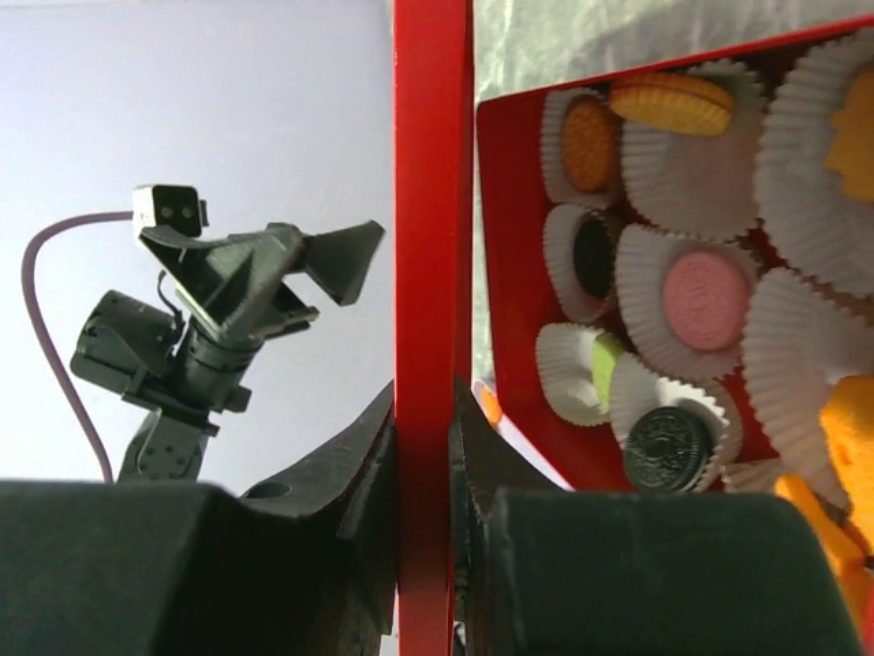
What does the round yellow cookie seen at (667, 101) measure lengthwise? 46 mm.
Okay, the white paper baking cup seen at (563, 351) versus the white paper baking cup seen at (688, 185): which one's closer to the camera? The white paper baking cup seen at (688, 185).
